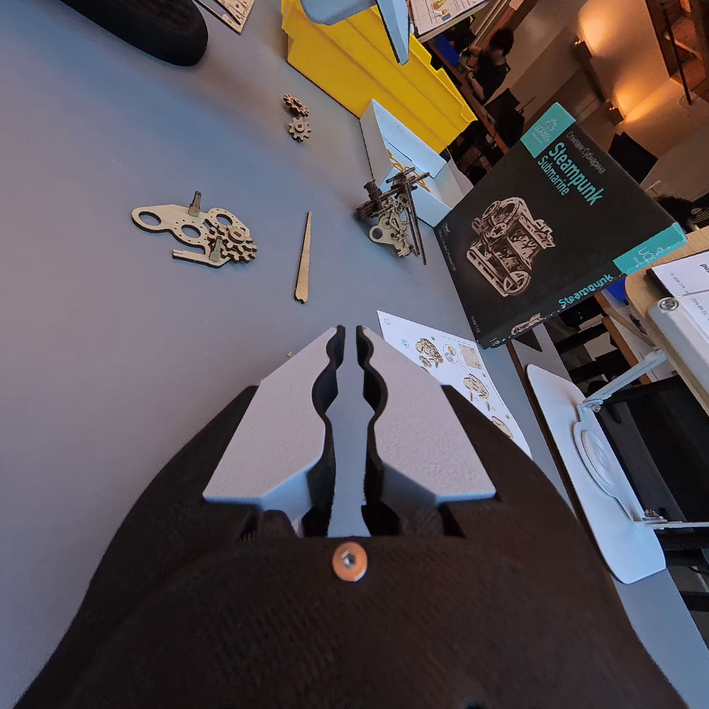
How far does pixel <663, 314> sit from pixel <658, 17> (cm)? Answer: Close to 754.5 cm.
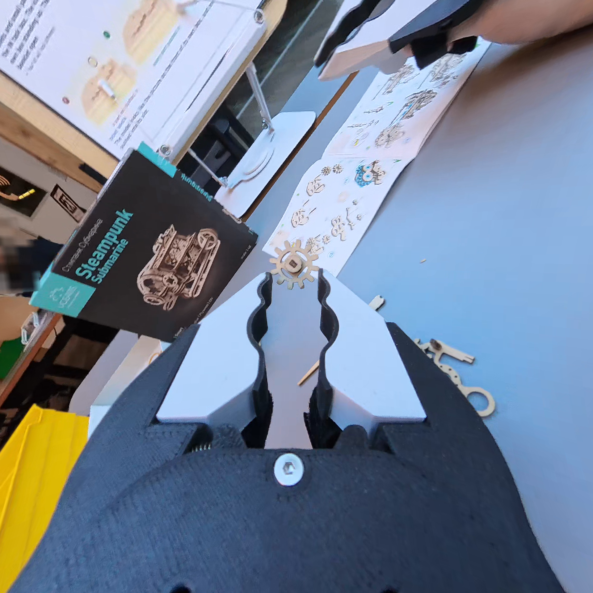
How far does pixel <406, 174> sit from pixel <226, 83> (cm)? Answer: Close to 26.1 cm.
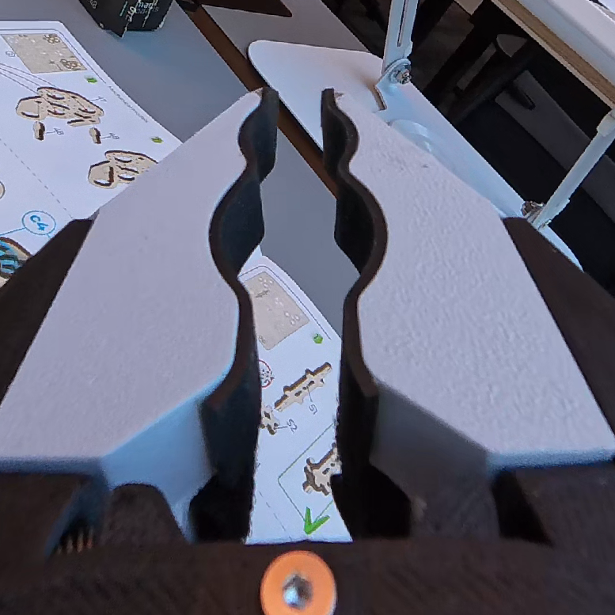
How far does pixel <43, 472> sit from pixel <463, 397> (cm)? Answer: Close to 4.4 cm.
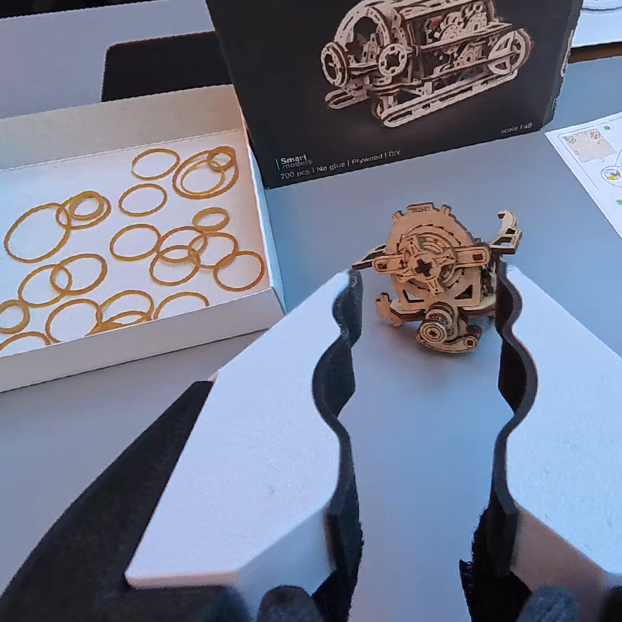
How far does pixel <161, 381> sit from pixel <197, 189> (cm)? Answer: Close to 13.3 cm.
